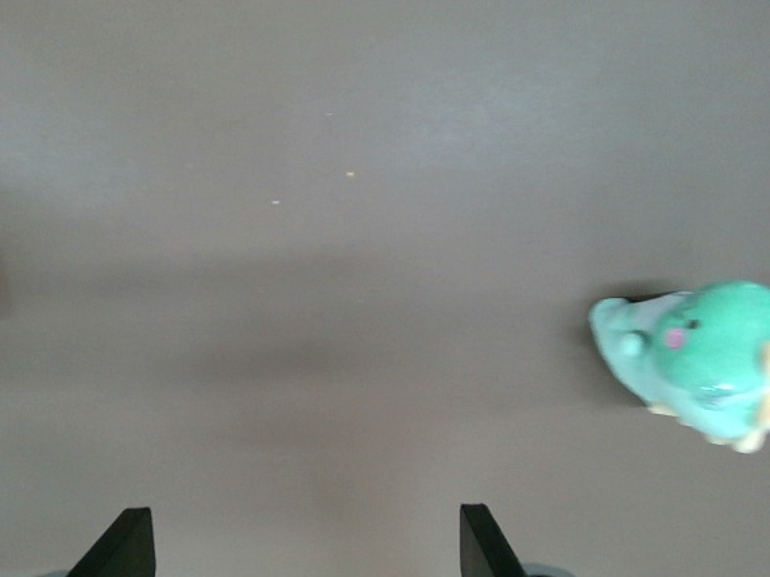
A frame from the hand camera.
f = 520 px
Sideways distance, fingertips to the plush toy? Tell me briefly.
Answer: 27.8 cm to the right, approximately.
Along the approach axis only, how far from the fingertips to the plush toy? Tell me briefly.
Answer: About 22.9 cm, forward only.
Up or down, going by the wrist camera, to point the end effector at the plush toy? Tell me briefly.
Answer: Move the hand up.
